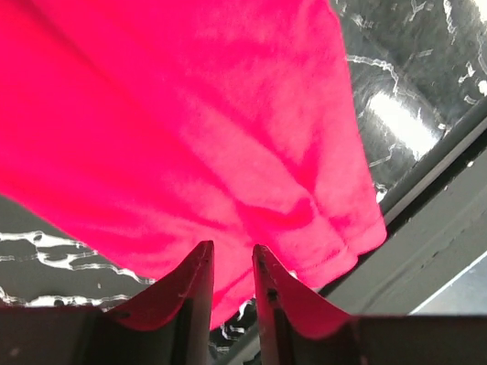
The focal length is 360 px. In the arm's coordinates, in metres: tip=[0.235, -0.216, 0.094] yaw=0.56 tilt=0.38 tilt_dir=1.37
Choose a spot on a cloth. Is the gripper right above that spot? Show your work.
Cloth: pixel (160, 119)
Going straight down, the gripper lands at: (202, 172)
Offset right in the image ≈ -0.021 m
Offset up in the image ≈ 0.033 m
Image right, in the arm's axes = (cos(yaw), sin(yaw)) = (cos(0.56), sin(0.56)) = (0.847, 0.531)
Image up, in the arm's axes = (-sin(yaw), cos(yaw)) = (-0.531, 0.847)
Move = offset right * image right + offset up * image up = -0.021 * (0.847, 0.531) + 0.033 * (-0.531, 0.847) = (-0.035, 0.017) m
Target = tip + move = (0.235, -0.216) + (-0.035, 0.017) = (0.200, -0.199) m
Distance to move = sqrt((-0.035)^2 + 0.017^2) = 0.039 m
Lined up (within 0.02 m)? 0.039 >= 0.02, so no
